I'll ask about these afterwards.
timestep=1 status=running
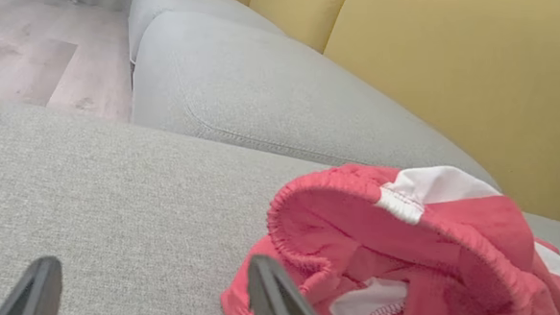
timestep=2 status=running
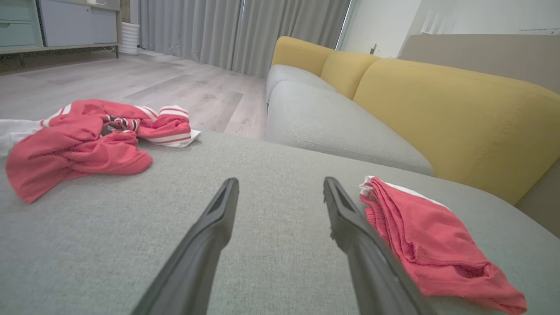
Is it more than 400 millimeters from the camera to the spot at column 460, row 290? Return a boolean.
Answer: false
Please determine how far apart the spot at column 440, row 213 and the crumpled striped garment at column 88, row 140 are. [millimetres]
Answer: 461
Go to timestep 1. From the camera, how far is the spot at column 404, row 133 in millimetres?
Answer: 857
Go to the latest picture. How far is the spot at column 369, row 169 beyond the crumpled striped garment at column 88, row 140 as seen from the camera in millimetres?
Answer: 215
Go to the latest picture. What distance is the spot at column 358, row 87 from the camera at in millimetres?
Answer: 1589
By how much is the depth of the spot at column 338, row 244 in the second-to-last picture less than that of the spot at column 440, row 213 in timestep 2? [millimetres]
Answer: 66
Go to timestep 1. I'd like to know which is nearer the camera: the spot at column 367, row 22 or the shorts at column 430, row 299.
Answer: shorts at column 430, row 299
